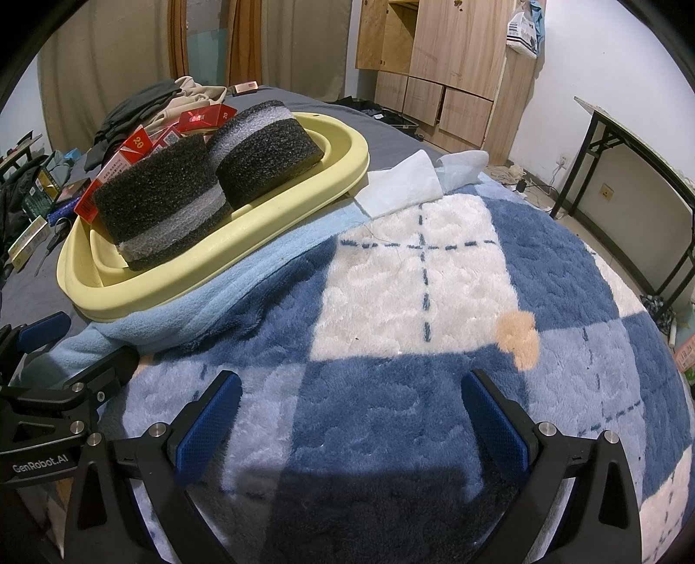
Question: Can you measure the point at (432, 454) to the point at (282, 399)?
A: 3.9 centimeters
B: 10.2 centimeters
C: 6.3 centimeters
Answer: C

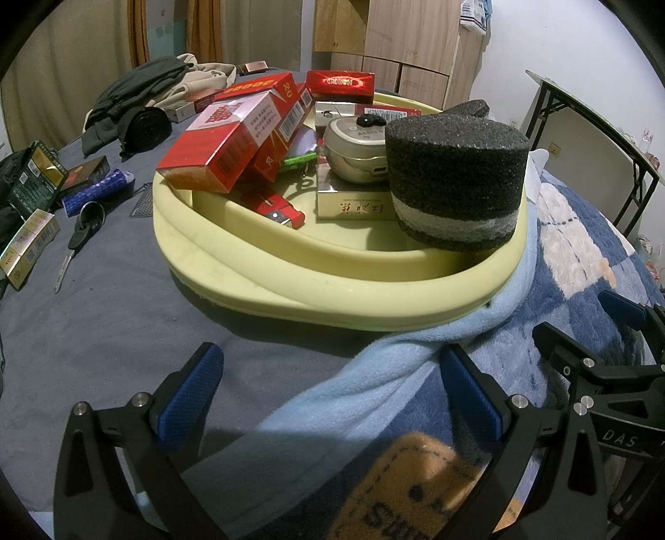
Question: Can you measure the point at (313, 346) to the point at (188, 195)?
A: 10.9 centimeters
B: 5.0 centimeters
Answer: A

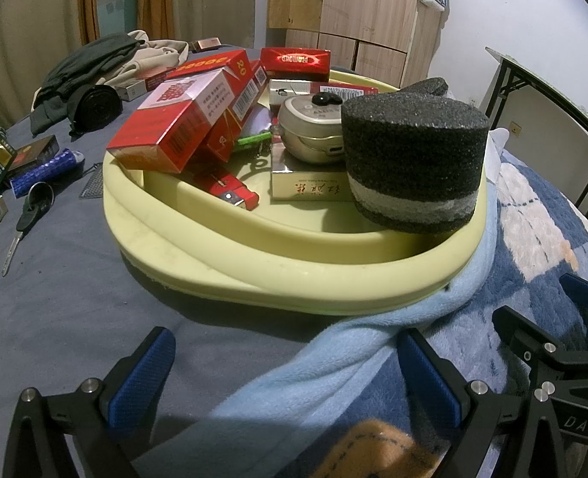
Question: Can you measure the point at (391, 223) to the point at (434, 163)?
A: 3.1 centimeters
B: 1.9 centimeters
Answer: A

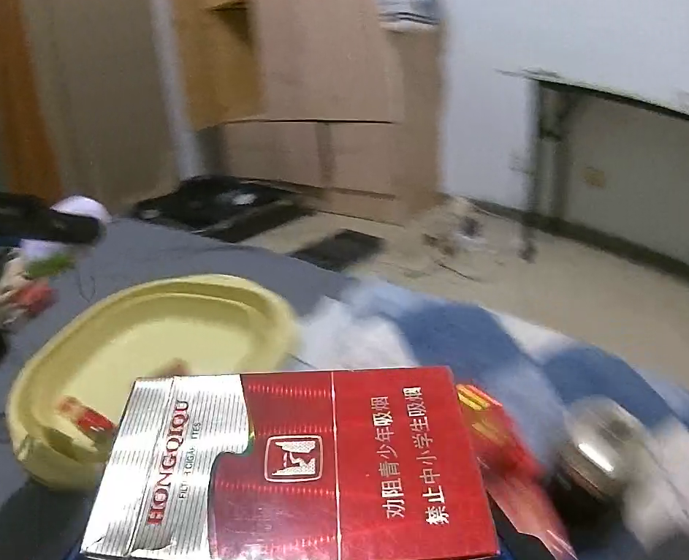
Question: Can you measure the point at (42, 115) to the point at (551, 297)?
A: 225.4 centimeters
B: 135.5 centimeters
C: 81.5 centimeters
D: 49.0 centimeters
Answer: A

